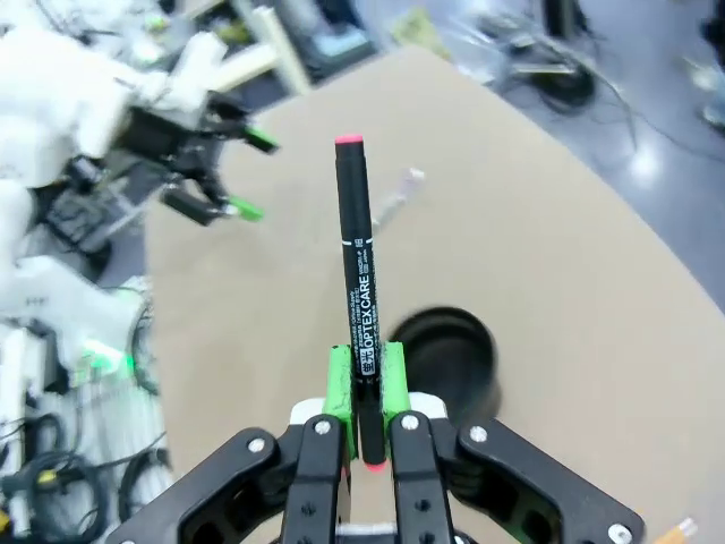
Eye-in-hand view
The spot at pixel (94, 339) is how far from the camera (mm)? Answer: 634
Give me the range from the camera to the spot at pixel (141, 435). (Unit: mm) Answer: 592
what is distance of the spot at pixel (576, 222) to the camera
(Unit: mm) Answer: 395
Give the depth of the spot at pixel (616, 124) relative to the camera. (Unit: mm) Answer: 1472
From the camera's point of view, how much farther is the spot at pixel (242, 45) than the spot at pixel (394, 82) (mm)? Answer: 2068
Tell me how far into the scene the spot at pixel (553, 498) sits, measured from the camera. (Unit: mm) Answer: 70
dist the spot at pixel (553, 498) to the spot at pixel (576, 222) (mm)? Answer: 390
